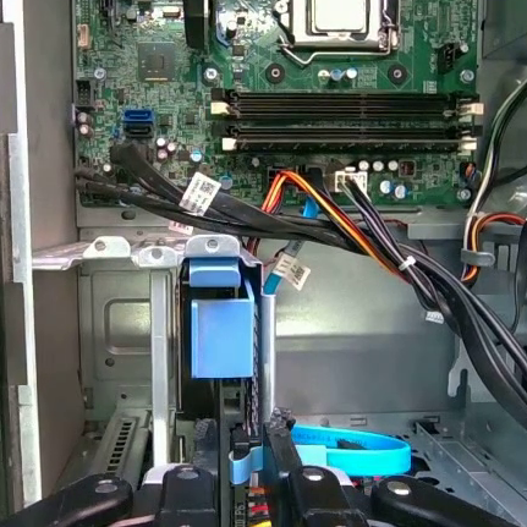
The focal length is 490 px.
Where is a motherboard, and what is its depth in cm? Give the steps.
Position in the image: (246, 65)
Edges: (76, 79), (476, 79)
Size in pixels = 476 − 76 = 400 px
Actual size ≈ 24.2 cm
Depth = focal length × actual size / size in pixels = 490 × 24.2 / 400 = 29.6 cm
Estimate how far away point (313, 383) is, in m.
0.324
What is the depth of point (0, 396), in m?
0.142
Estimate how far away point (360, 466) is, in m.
0.163
